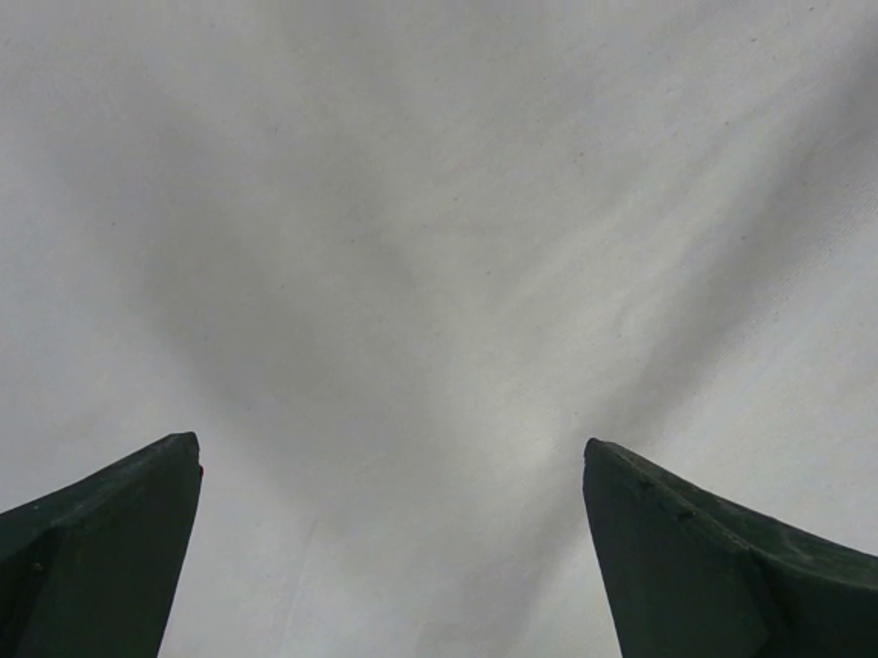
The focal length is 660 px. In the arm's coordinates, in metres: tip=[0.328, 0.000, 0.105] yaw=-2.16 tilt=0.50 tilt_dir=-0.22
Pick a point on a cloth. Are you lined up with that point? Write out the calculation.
Cloth: pixel (393, 241)
Going straight down, the gripper lands at: (442, 322)
Offset right in the picture ≈ -0.017 m
Offset up in the picture ≈ 0.027 m
Picture right, in the arm's axes = (cos(yaw), sin(yaw)) = (cos(-2.16), sin(-2.16)) = (-0.556, -0.831)
Picture up, in the arm's axes = (-sin(yaw), cos(yaw)) = (0.831, -0.556)
Move = offset right * picture right + offset up * picture up = -0.017 * (-0.556, -0.831) + 0.027 * (0.831, -0.556) = (0.032, -0.001) m
Target = tip + move = (0.328, 0.000) + (0.032, -0.001) = (0.360, -0.001) m
Length of the move = sqrt(0.032^2 + (-0.001)^2) = 0.032 m
Lined up (within 0.02 m)? 0.032 >= 0.02, so no
